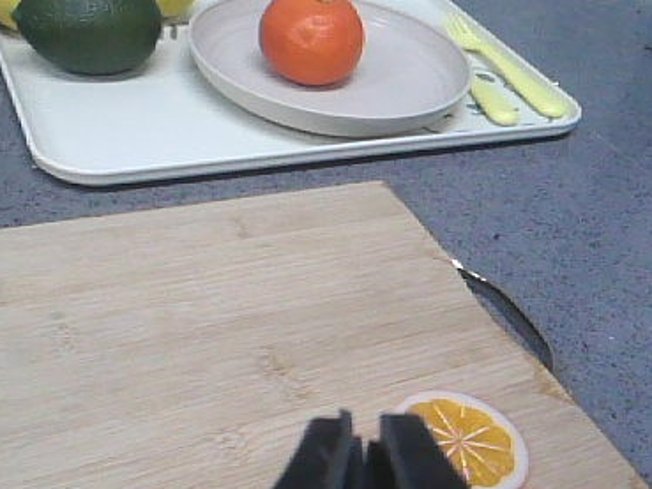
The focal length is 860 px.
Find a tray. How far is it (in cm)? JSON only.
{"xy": [156, 124], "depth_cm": 53.1}
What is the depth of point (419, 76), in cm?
64.9
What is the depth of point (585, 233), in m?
0.521
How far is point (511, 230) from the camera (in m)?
0.511
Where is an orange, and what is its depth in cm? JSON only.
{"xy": [313, 36], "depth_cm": 56.4}
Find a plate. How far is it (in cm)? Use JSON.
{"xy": [410, 80], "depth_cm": 64.4}
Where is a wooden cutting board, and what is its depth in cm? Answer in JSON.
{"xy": [50, 412], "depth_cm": 32.9}
